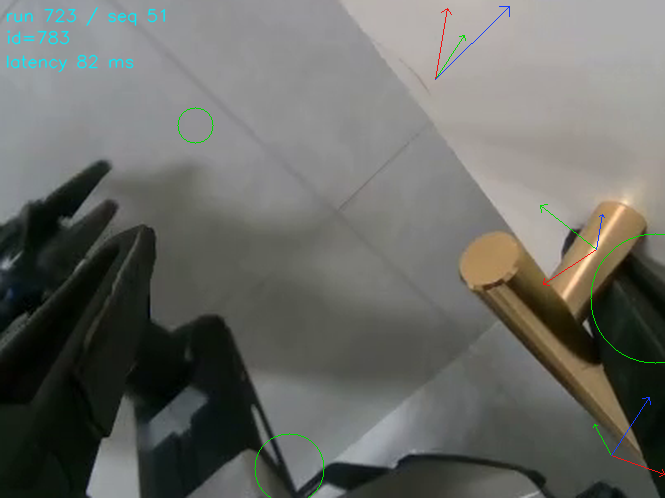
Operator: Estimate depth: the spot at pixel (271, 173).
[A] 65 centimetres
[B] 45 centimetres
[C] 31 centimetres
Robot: A
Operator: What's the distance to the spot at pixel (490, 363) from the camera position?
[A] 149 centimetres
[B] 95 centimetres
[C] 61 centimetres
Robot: B
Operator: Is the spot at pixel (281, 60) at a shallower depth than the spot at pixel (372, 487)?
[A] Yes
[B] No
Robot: A
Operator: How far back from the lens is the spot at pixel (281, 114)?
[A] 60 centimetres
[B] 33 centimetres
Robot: A
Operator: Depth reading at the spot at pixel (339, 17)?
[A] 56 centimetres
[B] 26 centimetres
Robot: A
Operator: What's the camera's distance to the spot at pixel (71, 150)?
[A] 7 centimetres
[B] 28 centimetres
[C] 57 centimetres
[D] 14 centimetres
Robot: C
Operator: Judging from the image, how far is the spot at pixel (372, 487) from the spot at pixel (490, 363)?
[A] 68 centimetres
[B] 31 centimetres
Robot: B
